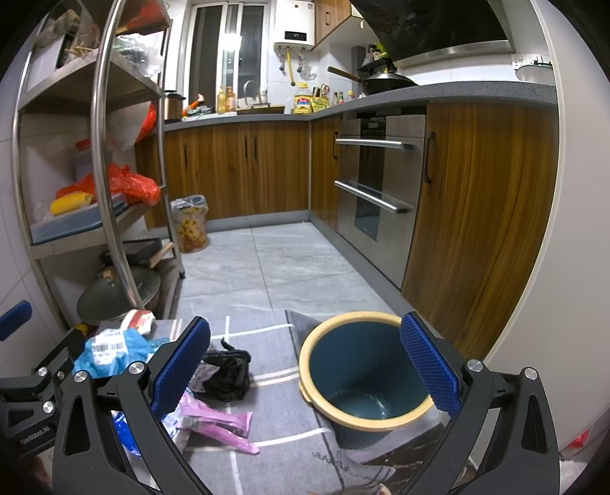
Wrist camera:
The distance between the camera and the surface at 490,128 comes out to 34.7cm.
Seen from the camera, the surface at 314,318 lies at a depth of 84.8cm.
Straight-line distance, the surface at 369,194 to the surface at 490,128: 54.5cm.
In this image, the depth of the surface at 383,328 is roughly 46.5cm.
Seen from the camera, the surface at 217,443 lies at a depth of 23.9cm.
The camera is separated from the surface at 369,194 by 86.2cm.
